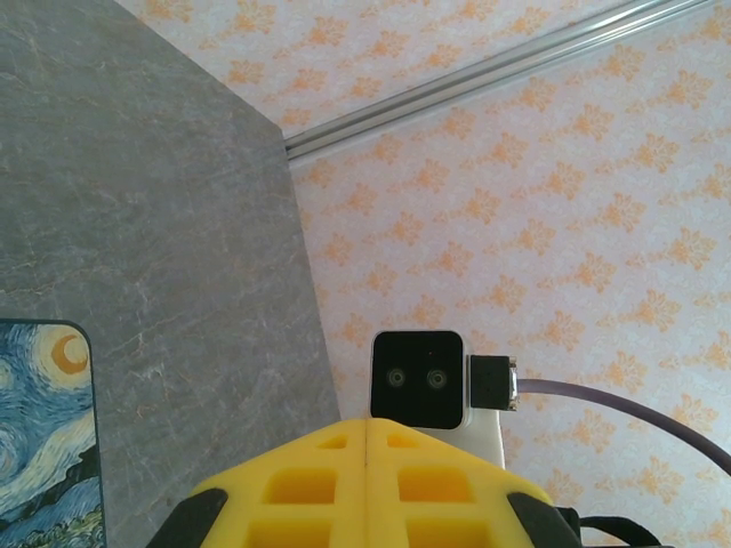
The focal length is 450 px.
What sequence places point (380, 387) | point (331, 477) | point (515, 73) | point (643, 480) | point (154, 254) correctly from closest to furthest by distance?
point (331, 477)
point (380, 387)
point (154, 254)
point (643, 480)
point (515, 73)

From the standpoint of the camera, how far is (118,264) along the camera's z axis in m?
0.365

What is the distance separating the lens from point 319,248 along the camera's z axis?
78.4 cm

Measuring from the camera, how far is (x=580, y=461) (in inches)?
24.35

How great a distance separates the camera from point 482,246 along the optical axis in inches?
27.24

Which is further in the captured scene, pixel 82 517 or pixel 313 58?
pixel 313 58

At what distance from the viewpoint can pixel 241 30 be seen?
0.531m

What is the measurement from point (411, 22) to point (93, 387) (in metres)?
0.561

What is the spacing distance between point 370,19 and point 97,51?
319mm

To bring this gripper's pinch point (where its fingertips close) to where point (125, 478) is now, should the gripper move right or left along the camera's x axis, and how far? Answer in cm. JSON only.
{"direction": "left", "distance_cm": 17.0}

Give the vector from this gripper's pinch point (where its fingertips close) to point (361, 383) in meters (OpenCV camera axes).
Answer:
(0.001, 0.139, 0.631)

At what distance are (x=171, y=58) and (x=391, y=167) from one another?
0.368 metres

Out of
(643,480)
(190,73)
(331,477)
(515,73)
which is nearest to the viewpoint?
(331,477)

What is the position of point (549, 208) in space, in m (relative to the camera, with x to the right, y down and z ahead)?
(0.282, -0.099, 0.664)

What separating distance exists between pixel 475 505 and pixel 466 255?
0.658 meters

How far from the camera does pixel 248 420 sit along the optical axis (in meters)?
0.471

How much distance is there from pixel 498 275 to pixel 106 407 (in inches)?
21.26

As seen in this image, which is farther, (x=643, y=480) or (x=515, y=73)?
(x=515, y=73)

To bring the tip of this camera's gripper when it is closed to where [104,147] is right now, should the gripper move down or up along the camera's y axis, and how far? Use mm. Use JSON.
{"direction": "up", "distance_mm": 144}

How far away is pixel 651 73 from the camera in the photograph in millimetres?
634

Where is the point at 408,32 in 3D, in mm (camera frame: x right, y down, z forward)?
(65, -325, 599)

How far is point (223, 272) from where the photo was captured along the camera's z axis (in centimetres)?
49.8

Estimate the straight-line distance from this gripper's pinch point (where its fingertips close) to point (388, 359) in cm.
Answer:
10.5

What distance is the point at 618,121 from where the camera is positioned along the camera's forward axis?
643 mm

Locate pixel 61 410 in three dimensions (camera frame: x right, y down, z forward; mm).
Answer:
(-145, 65, 215)

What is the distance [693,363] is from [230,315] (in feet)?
1.946

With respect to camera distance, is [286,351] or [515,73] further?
[515,73]
